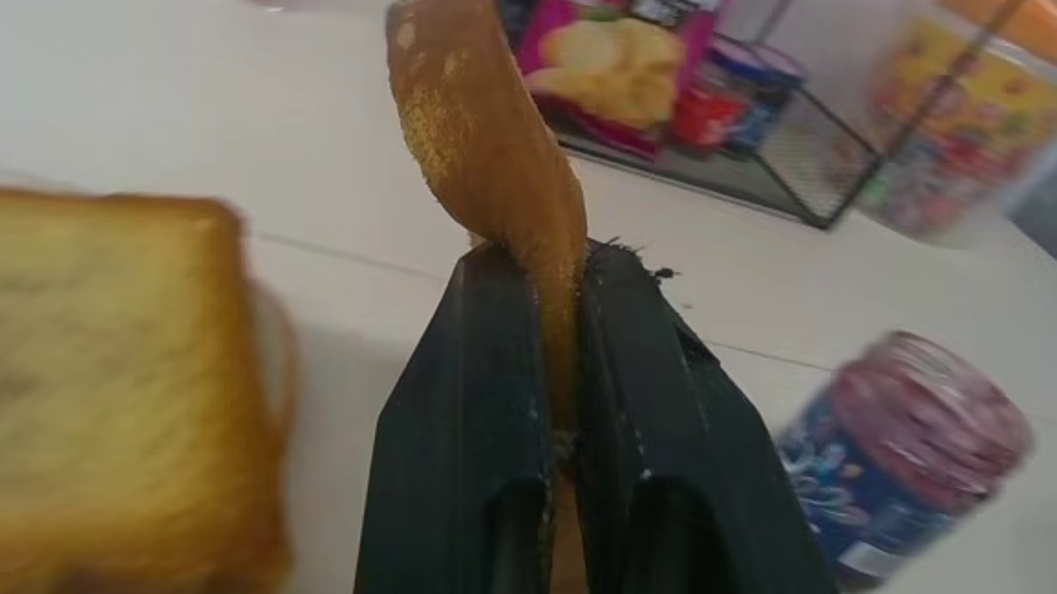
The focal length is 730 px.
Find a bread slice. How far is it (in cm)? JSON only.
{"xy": [483, 119], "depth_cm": 8.3}
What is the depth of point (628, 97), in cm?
48.0
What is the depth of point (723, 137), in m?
0.562
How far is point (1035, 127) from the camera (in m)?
0.568
